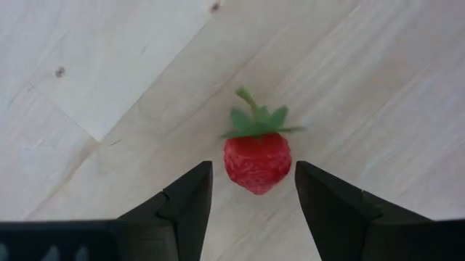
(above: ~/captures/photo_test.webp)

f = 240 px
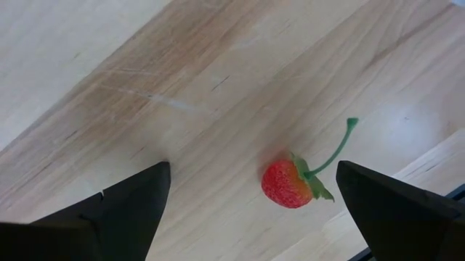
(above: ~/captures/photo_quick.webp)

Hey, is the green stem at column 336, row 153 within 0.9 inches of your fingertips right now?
No
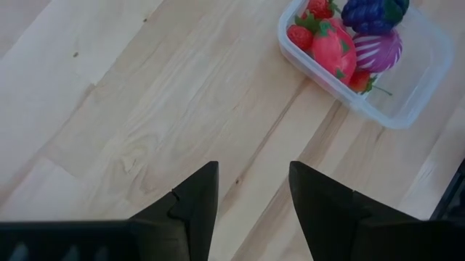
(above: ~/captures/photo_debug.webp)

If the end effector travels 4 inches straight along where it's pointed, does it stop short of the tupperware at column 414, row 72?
Yes
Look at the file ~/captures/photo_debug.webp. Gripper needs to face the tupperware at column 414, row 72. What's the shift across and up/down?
Right 8.5 inches, up 1.1 inches
